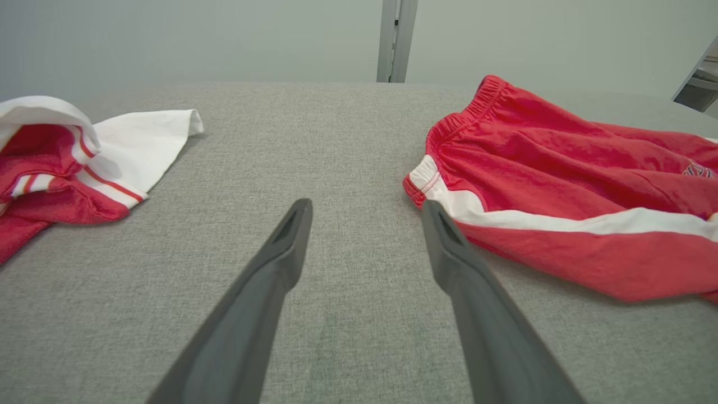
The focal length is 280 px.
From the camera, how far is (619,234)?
0.16 m

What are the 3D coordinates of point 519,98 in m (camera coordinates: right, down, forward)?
(0.142, -0.084, 0.238)

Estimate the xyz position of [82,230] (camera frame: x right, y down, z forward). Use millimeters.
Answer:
(-188, 25, 177)

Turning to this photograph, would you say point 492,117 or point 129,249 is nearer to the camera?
point 129,249

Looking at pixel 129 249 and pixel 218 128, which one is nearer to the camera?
pixel 129 249

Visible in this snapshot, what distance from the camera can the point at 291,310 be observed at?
15.2 centimetres

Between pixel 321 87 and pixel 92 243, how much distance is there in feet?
0.98

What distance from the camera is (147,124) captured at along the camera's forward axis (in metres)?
0.24

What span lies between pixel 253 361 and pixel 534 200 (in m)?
0.19

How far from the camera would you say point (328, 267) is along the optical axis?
0.557 ft

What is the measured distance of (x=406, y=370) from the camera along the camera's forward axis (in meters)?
0.14

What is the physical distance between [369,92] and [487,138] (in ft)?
0.67

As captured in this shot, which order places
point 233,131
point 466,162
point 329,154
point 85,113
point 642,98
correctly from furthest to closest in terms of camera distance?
point 642,98 > point 85,113 > point 233,131 > point 329,154 > point 466,162

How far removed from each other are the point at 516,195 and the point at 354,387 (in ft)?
0.51

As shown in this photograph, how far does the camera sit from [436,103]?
1.123 ft

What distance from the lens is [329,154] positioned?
249mm

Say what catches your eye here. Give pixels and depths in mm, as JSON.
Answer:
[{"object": "shorts", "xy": [561, 168], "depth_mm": 196}, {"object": "garment", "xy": [67, 152], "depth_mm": 177}]

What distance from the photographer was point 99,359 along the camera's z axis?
129mm
